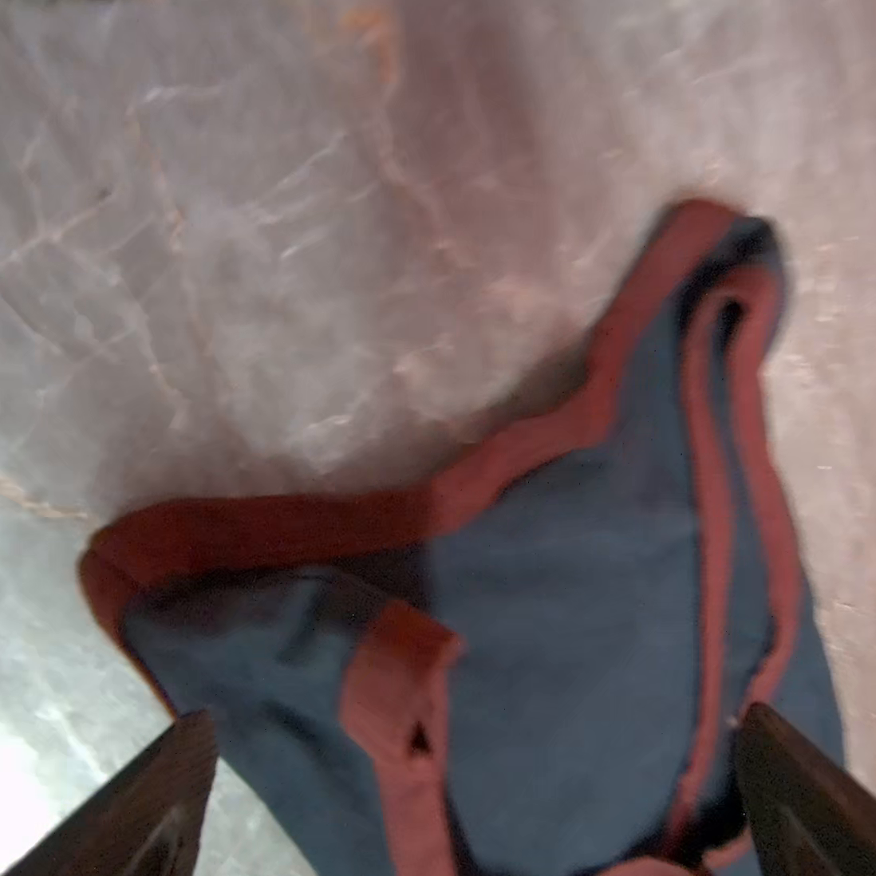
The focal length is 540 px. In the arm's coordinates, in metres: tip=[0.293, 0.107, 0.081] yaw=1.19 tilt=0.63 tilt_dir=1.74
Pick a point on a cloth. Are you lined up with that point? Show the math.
Cloth: at (479, 658)
Going straight down, the gripper lands at: (337, 584)
Error right in the image: about 0.048 m
Error up in the image: about -0.037 m
Image right, in the arm's axes = (cos(yaw), sin(yaw)) = (cos(1.19), sin(1.19)) = (0.372, 0.928)
Image up, in the arm's axes = (-sin(yaw), cos(yaw)) = (-0.928, 0.372)
Move = error right * image right + error up * image up = 0.048 * (0.372, 0.928) + (-0.037) * (-0.928, 0.372) = (0.052, 0.031) m
Goal = tip + move = (0.293, 0.107) + (0.052, 0.031) = (0.345, 0.138) m
Length of the move = sqrt(0.052^2 + 0.031^2) = 0.061 m
Lined up (within 0.02 m)? 0.061 >= 0.02, so no
